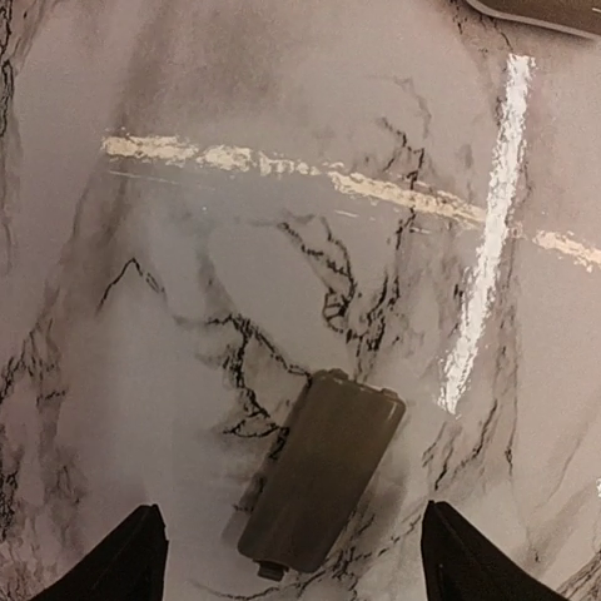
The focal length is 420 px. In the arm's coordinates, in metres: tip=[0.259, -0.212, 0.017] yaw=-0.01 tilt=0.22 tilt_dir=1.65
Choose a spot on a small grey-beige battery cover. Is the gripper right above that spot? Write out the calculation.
Small grey-beige battery cover: pixel (346, 425)
Going straight down, the gripper lands at: (293, 513)
Error right in the picture ≈ 0.014 m
Error up in the picture ≈ 0.025 m
Picture right, in the arm's axes = (cos(yaw), sin(yaw)) = (cos(-0.01), sin(-0.01)) = (1.000, -0.010)
Picture up, in the arm's axes = (-sin(yaw), cos(yaw)) = (0.010, 1.000)
Move = error right · picture right + error up · picture up = 0.014 · (1.000, -0.010) + 0.025 · (0.010, 1.000) = (0.014, 0.025) m
Goal = tip + move = (0.259, -0.212) + (0.014, 0.025) = (0.273, -0.187) m
Length of the move = √(0.014² + 0.025²) = 0.029 m
Lined up (within 0.02 m)? 0.029 ≥ 0.02, so no
